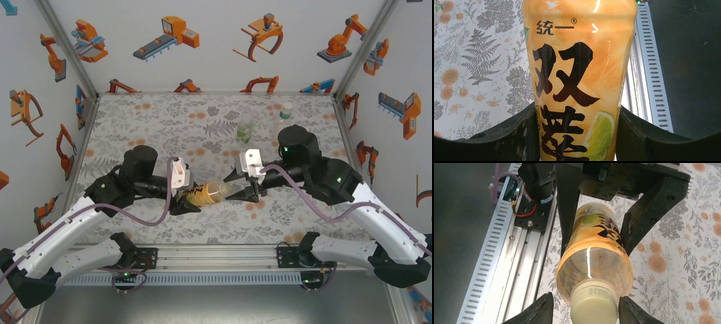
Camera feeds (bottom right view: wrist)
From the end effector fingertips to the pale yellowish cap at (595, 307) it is 0.4 in.
